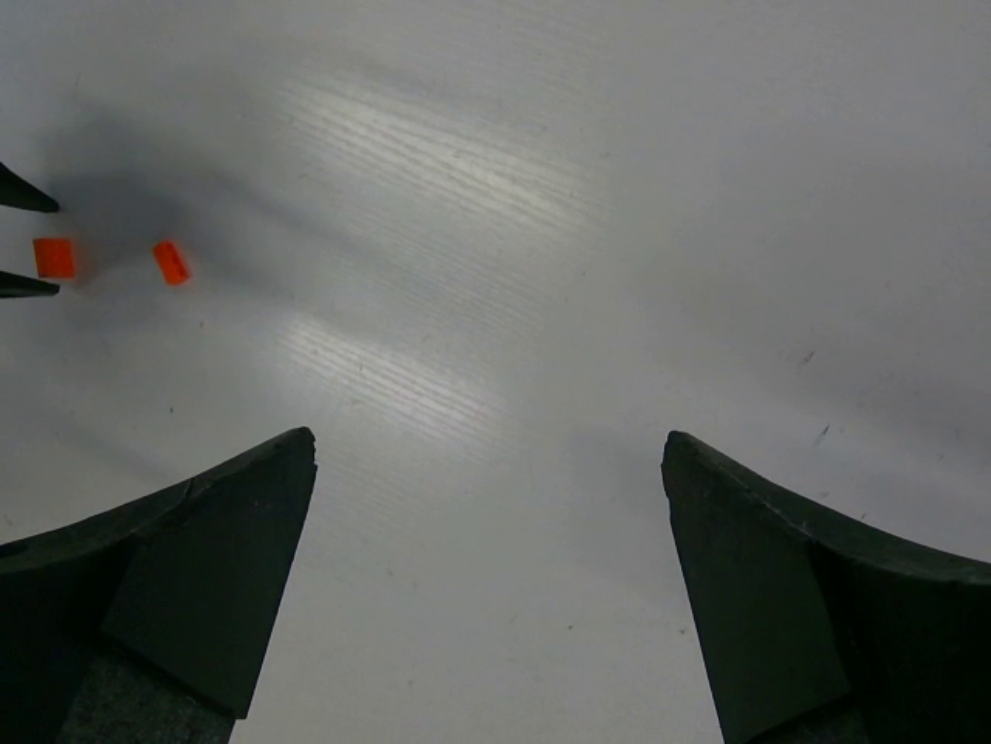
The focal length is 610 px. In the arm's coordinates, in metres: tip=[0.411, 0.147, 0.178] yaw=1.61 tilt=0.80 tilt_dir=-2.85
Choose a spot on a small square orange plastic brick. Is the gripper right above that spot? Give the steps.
Small square orange plastic brick: pixel (53, 251)
Where the gripper would land: (583, 370)
Error right in the picture ≈ -0.324 m
Error up in the picture ≈ 0.067 m
Picture right, in the arm's axes = (cos(yaw), sin(yaw)) = (cos(1.61), sin(1.61)) = (-0.039, 0.999)
Picture up, in the arm's axes = (-sin(yaw), cos(yaw)) = (-0.999, -0.039)
Move = error right · picture right + error up · picture up = -0.324 · (-0.039, 0.999) + 0.067 · (-0.999, -0.039) = (-0.054, -0.326) m
Goal = tip + move = (0.411, 0.147) + (-0.054, -0.326) = (0.357, -0.179) m
Length of the move = √((-0.054)² + (-0.326)²) = 0.330 m
Lined up (within 0.02 m)? 0.330 ≥ 0.02, so no
